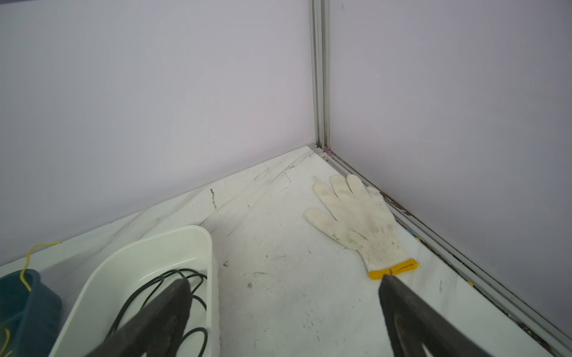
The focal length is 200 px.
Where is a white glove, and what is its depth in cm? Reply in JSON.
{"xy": [356, 216], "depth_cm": 35.2}
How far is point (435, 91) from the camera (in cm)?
28.6
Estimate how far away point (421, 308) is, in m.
0.071
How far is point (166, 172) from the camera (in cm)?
47.0
